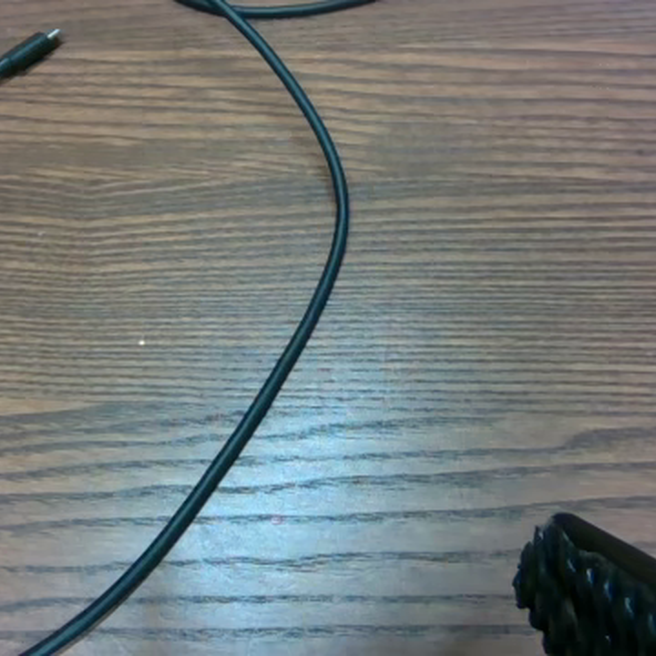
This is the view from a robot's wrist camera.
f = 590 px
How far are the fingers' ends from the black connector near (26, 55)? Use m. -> 0.248
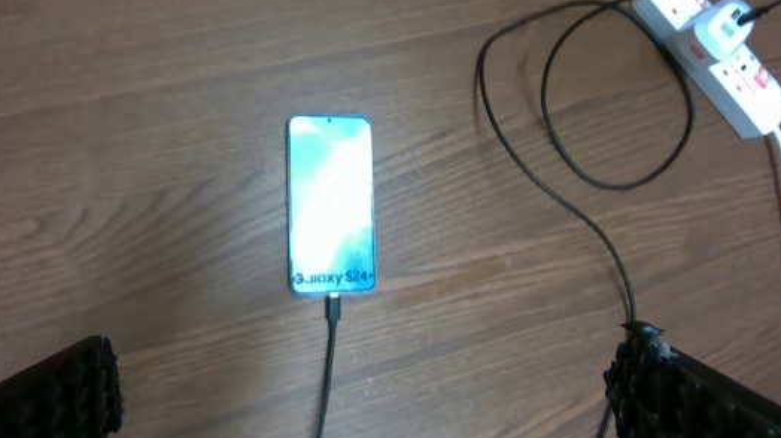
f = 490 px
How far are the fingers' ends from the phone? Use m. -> 0.332
